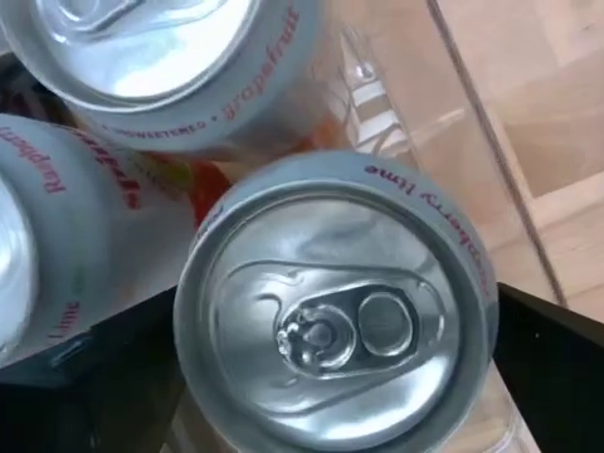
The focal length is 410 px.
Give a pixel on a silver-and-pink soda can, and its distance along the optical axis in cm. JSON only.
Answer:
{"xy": [334, 313], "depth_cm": 7.8}

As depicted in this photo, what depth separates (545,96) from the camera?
17.4 centimetres

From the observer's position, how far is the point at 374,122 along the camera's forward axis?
18.7 cm

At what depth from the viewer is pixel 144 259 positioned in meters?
0.119

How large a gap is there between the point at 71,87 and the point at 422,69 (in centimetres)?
14.4

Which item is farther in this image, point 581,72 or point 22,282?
point 581,72

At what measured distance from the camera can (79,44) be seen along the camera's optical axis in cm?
8.9

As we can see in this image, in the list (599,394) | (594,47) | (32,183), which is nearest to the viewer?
(599,394)

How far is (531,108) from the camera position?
0.576 feet

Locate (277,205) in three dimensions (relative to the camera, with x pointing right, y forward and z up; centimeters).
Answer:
(-0.5, 7.9, 0.4)

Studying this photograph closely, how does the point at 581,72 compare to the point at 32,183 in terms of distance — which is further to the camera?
the point at 581,72

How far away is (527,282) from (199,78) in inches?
6.59

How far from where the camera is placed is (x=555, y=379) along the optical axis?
7.8 cm

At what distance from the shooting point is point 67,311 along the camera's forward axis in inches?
3.71

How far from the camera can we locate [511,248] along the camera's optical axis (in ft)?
0.602

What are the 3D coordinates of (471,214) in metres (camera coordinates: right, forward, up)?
(0.076, 0.184, 0.005)

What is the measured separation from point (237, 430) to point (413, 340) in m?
0.040

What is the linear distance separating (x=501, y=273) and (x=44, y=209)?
0.578ft
